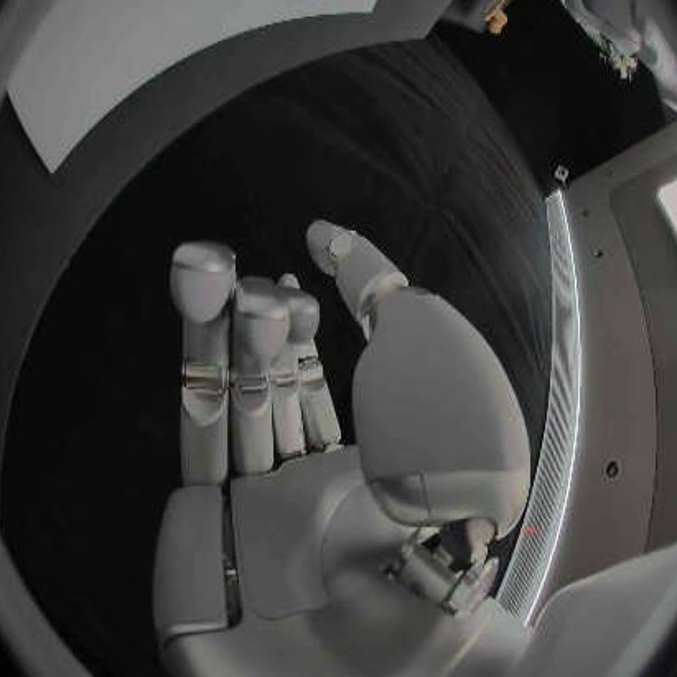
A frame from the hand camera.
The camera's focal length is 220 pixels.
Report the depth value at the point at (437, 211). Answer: 0.872m
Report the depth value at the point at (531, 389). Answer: 1.134m
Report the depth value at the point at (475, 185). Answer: 1.013m
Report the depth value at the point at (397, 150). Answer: 0.806m
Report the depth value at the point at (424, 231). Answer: 0.835m
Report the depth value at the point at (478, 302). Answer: 0.943m
